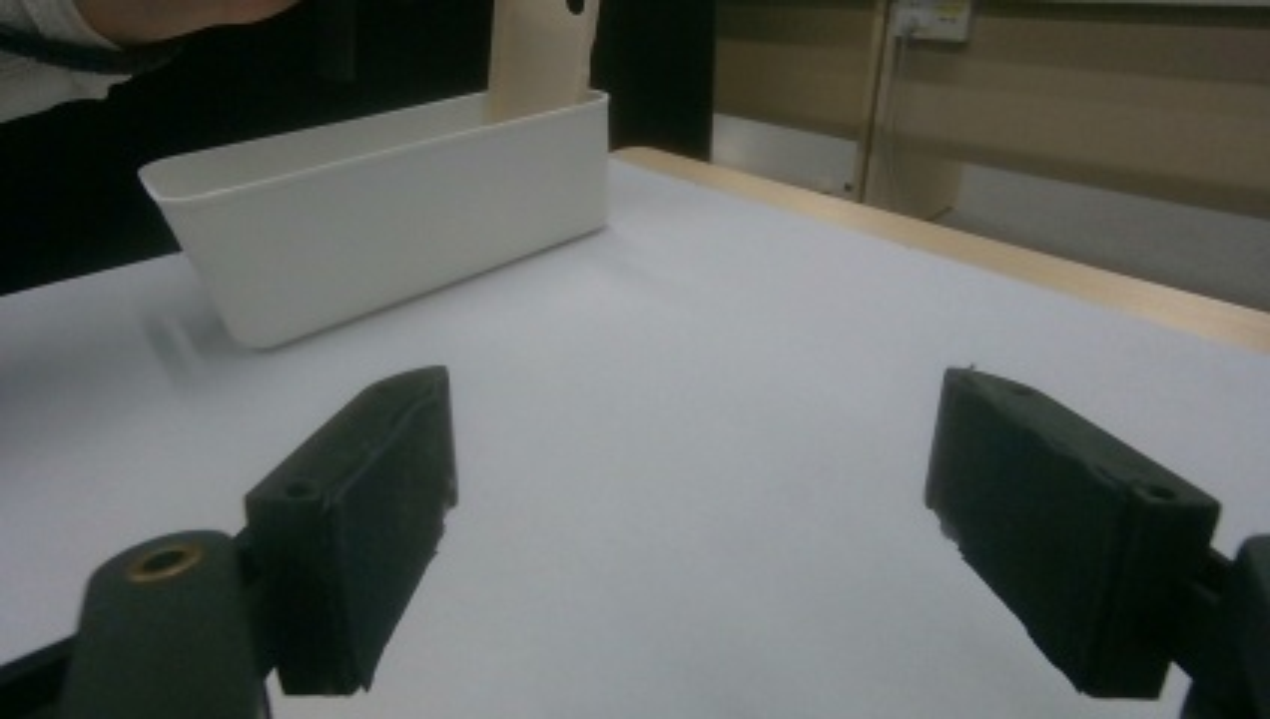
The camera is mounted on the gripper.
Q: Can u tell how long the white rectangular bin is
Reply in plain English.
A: I make the white rectangular bin about 25.8 centimeters.
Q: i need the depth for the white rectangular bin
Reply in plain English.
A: 35.8 centimeters from the camera.
